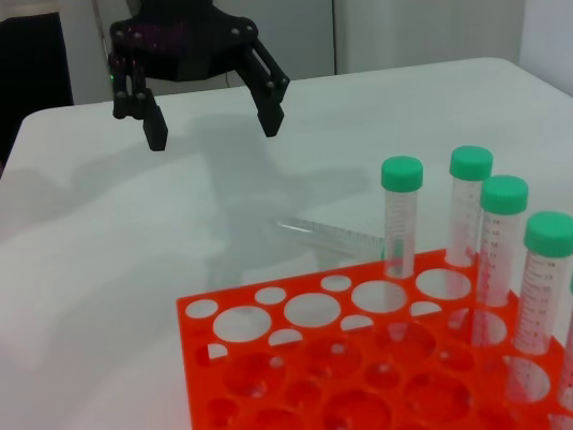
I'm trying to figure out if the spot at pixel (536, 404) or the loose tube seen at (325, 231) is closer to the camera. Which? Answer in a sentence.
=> The spot at pixel (536, 404) and the loose tube seen at (325, 231) differ in depth, and the closer of them is the spot at pixel (536, 404).
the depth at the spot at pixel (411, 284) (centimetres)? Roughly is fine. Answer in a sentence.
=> Looking through the camera, the spot at pixel (411, 284) is about 36 centimetres away.
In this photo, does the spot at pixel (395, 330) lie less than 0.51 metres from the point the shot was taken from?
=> yes
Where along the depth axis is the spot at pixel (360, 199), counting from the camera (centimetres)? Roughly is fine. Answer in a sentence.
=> Relative to the camera, the spot at pixel (360, 199) sits at a depth of 56 centimetres.
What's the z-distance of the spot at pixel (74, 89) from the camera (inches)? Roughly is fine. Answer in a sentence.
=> The range from the camera to the spot at pixel (74, 89) is 76 inches.
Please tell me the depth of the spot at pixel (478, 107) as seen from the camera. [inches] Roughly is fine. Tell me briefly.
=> The depth of the spot at pixel (478, 107) is 29 inches.
